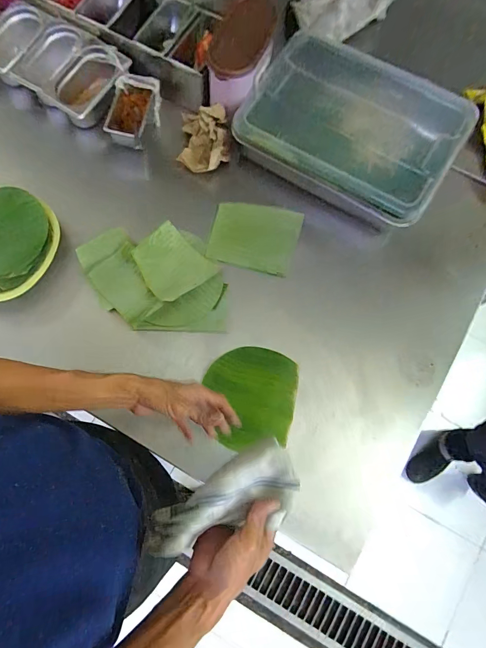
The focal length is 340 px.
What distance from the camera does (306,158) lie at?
726mm

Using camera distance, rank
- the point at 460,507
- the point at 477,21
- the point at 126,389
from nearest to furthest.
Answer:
1. the point at 126,389
2. the point at 477,21
3. the point at 460,507

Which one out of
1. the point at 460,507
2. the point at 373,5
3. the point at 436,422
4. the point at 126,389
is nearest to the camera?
the point at 126,389

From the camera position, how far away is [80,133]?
822 mm

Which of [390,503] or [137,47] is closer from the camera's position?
[137,47]

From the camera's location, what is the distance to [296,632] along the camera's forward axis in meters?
1.213

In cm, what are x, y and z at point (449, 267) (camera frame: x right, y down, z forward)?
(36.8, -8.9, 70.5)

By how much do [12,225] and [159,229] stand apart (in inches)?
11.50

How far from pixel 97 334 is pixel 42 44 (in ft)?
2.214

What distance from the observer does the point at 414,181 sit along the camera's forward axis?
71.9cm

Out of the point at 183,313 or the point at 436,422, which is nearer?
the point at 183,313

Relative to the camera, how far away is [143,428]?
0.571 metres

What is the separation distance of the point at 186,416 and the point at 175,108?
0.717 m

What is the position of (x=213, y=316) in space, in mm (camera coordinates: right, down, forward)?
(-65, -5, 652)

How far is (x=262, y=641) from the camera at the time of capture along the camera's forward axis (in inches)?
50.26

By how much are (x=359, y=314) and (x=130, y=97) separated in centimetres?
64.1

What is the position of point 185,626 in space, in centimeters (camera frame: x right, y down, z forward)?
(-5.9, 30.7, 28.8)

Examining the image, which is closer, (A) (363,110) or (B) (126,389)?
(B) (126,389)

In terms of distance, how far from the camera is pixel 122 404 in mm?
418

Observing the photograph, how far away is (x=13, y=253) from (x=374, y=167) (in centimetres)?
73.6

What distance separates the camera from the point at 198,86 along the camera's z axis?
0.775 meters

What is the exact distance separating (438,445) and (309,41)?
1.462 meters

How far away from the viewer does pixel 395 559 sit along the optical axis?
4.612ft
